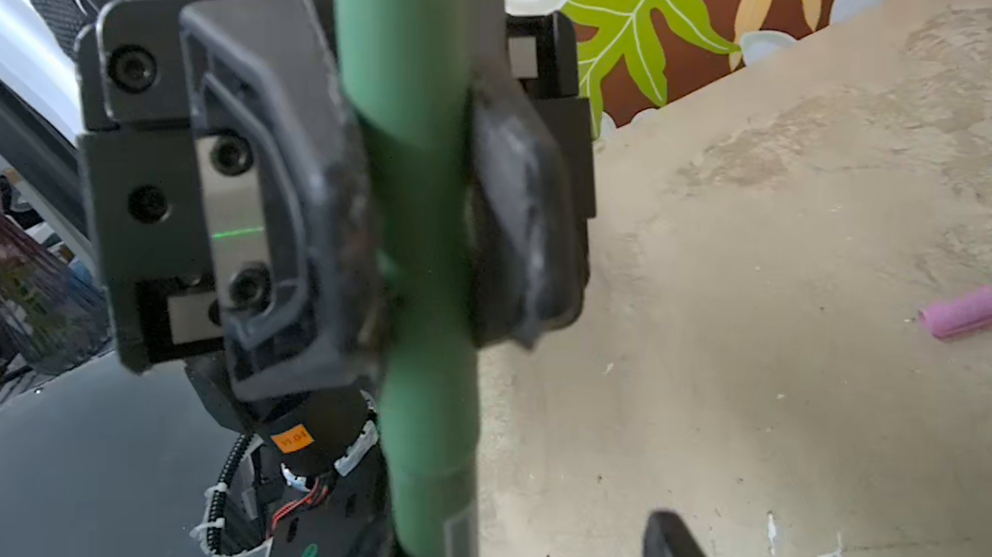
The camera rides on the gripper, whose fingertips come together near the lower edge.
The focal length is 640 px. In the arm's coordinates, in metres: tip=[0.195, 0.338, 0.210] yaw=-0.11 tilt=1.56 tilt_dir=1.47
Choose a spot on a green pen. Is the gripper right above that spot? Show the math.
Green pen: pixel (435, 509)
Going straight down, the gripper lands: below the image
Offset right in the image ≈ -0.001 m
Offset up in the image ≈ -0.009 m, after correcting for the viewing angle (in raw pixels, the point is above the landing spot)
Image right, in the arm's axes = (cos(yaw), sin(yaw)) = (cos(-0.11), sin(-0.11)) = (0.994, -0.110)
Image up, in the arm's axes = (-sin(yaw), cos(yaw)) = (0.110, 0.994)
Move = offset right · image right + offset up · image up = -0.001 · (0.994, -0.110) + (-0.009) · (0.110, 0.994) = (-0.002, -0.009) m
Goal = tip + move = (0.195, 0.338) + (-0.002, -0.009) = (0.193, 0.329) m
Distance to move = √((-0.002)² + (-0.009)²) = 0.009 m
Lined up (within 0.02 m)? 0.009 < 0.02, so yes
